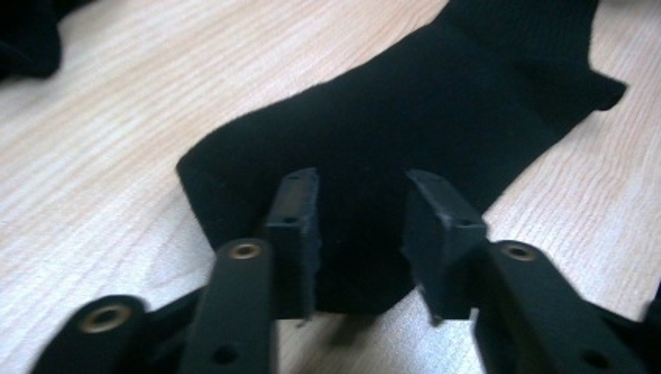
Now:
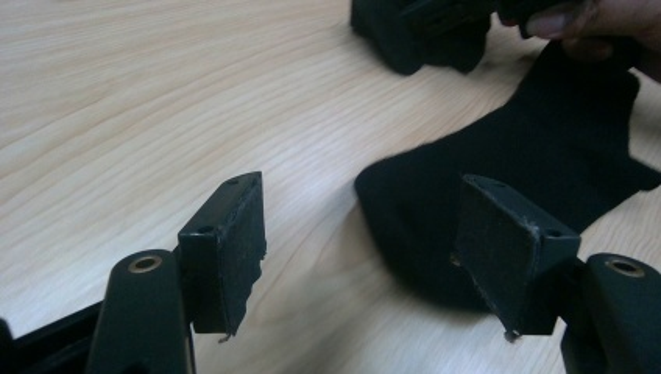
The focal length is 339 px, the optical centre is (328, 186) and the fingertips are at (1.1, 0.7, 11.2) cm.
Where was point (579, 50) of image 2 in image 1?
out of view
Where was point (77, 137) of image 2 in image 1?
out of view
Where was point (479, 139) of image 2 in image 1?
[391, 71]
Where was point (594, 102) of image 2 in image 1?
[548, 3]
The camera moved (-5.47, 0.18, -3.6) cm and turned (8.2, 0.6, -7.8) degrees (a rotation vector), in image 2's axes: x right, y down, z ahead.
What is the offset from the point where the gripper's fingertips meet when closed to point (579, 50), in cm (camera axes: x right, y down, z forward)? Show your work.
In image 1: out of view, so can't triangulate
Estimated depth ≈ 22.1 cm
Right of the camera ≈ 16.5 cm
Down from the camera ≈ -9.0 cm
Offset = (right, down, depth) − fingertips = (16.5, -9.0, 22.1) − (1.1, 0.7, 11.2) = (15.4, -9.7, 10.9) cm
If I closed now, would that point be between the fingertips? no
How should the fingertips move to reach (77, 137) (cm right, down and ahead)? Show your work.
In image 1: out of view, so can't triangulate
Estimated depth ≈ 14.8 cm
Right of the camera ≈ -11.1 cm
Down from the camera ≈ -2.2 cm
Offset = (right, down, depth) − fingertips = (-11.1, -2.2, 14.8) − (1.1, 0.7, 11.2) = (-12.2, -2.9, 3.6) cm
If I closed now, would that point be between the fingertips? no
